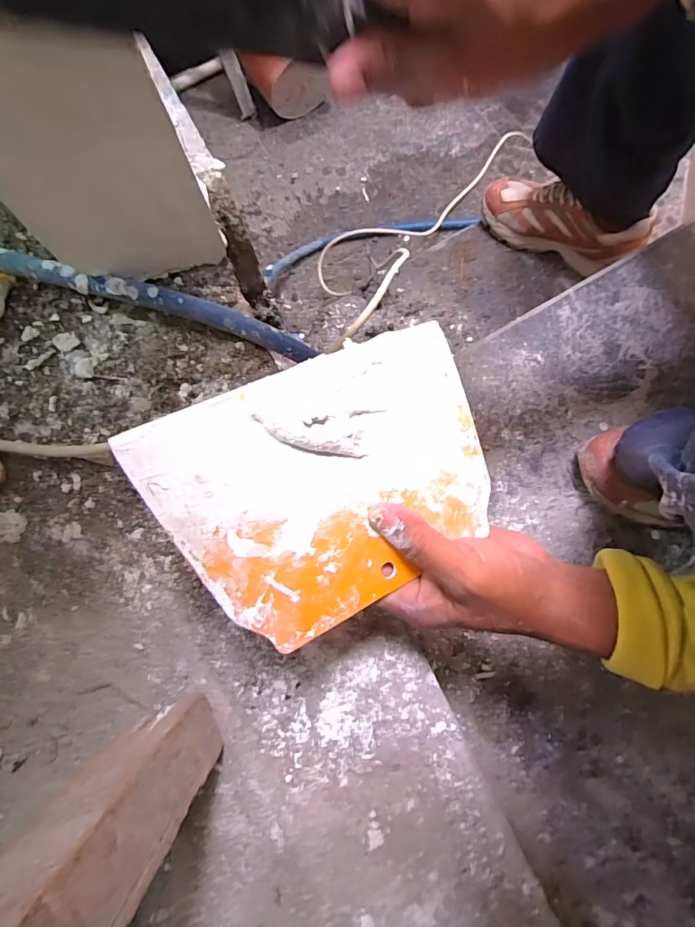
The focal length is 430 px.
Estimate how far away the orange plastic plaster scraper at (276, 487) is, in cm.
25.7
